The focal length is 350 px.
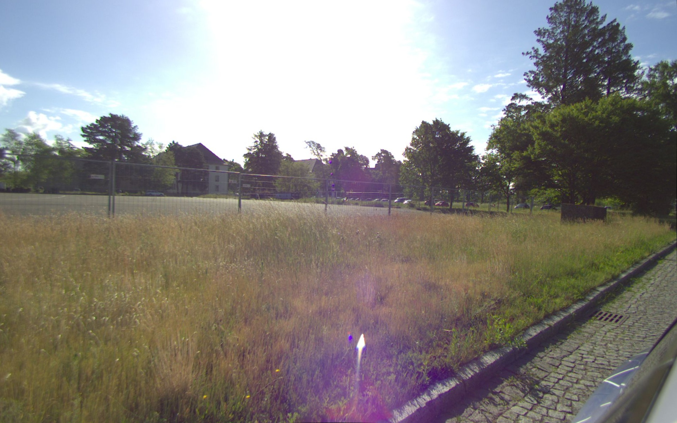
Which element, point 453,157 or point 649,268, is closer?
point 649,268

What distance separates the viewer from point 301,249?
5.95 metres

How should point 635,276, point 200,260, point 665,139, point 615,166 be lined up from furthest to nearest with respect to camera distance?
1. point 665,139
2. point 615,166
3. point 635,276
4. point 200,260

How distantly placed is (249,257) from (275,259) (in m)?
0.46

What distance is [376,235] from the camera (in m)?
7.94

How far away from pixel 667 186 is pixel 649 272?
27951 millimetres

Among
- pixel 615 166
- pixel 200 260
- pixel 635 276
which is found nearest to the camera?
pixel 200 260

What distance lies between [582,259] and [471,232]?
2.53 meters

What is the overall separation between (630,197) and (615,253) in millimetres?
32843

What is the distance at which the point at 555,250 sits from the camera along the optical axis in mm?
8074

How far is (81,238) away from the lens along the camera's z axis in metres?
4.86

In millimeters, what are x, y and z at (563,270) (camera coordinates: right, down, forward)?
(4315, 1143, 6570)

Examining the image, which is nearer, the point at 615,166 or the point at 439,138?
the point at 615,166

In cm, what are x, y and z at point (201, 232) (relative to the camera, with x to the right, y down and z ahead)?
(-242, 44, 641)

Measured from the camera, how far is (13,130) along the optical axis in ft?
246

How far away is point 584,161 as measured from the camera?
29.7 m

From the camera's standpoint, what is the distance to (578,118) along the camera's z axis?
1232 inches

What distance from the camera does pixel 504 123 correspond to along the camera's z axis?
125 feet

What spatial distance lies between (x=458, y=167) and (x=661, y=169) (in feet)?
60.7

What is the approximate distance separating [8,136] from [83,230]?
318 feet

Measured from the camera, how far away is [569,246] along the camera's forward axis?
815cm

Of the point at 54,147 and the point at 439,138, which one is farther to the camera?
the point at 54,147

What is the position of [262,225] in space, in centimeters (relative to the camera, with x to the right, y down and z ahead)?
(-144, 35, 709)
